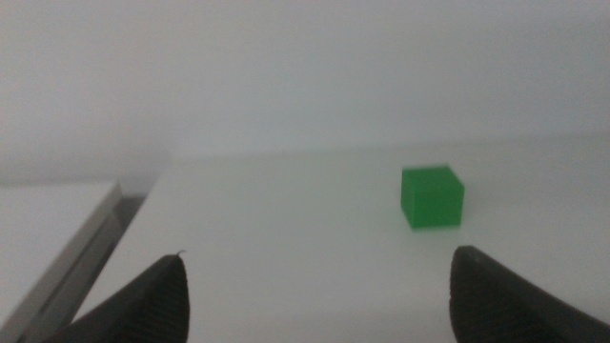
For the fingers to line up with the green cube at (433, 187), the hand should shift 12.7 cm to the right.
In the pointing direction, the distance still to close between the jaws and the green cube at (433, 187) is 30.1 cm.
